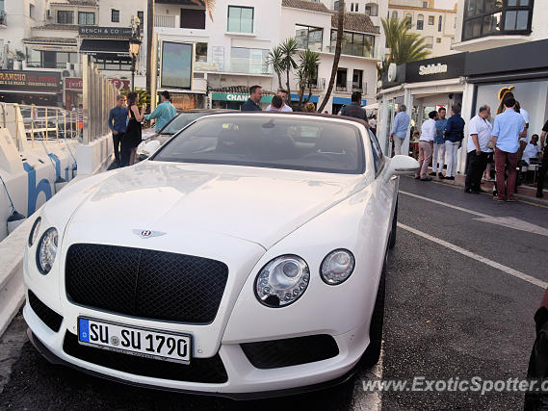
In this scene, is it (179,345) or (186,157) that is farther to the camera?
(186,157)

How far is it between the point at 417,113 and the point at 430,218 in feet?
52.0

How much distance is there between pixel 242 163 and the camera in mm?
3961

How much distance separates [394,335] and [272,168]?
1.40 m

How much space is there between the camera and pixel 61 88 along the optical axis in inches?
1906

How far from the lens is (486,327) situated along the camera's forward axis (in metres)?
3.84

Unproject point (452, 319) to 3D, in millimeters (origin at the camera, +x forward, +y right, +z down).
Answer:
(3982, 1302, 830)

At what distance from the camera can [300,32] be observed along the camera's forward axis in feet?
173

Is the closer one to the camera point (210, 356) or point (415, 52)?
point (210, 356)

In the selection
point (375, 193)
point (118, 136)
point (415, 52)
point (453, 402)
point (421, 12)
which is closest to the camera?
point (453, 402)

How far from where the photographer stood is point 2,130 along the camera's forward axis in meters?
7.89

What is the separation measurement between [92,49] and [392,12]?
4496 cm

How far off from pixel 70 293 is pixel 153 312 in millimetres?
440

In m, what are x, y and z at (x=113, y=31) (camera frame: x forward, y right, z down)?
(49.40, -14.39, -15.60)

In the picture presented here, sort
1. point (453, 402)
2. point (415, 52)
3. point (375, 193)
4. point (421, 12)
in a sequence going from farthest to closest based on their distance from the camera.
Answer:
1. point (421, 12)
2. point (415, 52)
3. point (375, 193)
4. point (453, 402)

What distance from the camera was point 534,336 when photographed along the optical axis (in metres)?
3.73

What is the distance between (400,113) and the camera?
650 inches

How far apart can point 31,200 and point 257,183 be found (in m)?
5.79

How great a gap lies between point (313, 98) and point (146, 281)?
5081 cm

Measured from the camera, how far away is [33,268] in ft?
8.97

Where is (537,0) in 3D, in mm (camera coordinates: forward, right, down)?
(21697, 10539, -8194)

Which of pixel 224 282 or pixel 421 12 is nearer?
pixel 224 282

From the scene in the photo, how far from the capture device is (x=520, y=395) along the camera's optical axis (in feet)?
9.46
